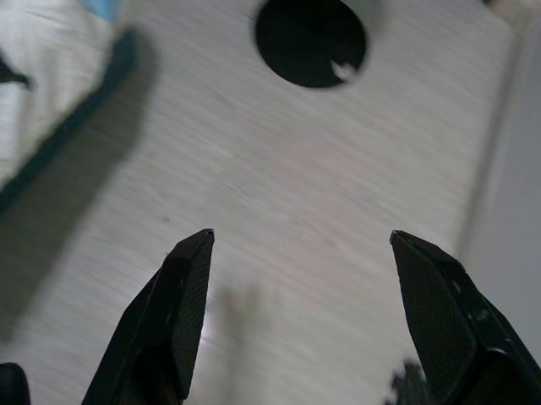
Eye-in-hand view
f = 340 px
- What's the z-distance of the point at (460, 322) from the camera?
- Approximately 2.8 in.
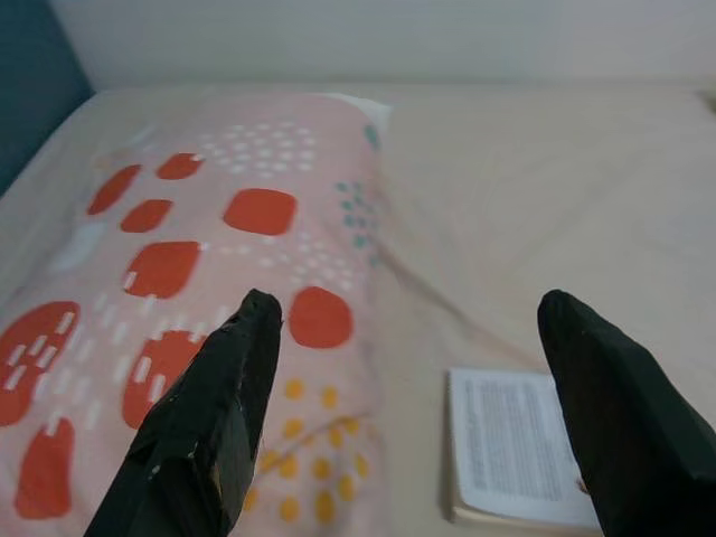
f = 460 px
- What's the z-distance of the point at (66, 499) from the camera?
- Approximately 10.3 in.
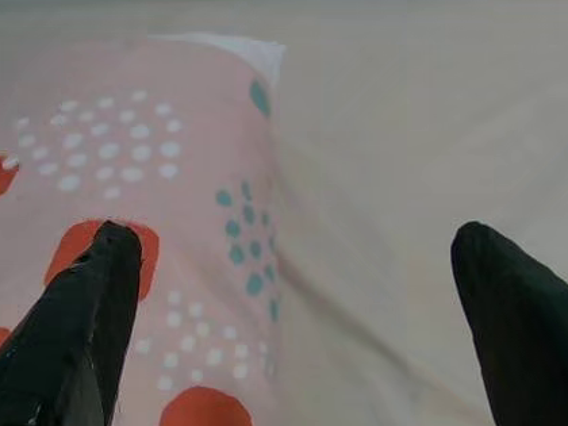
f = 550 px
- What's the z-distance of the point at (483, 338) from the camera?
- Approximately 3.8 in.
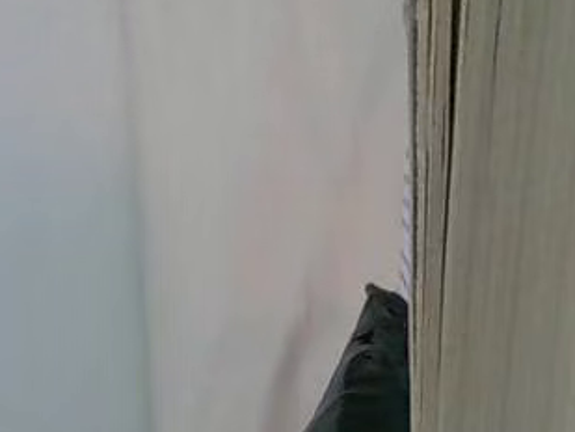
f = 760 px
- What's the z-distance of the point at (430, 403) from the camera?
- Approximately 2.5 in.
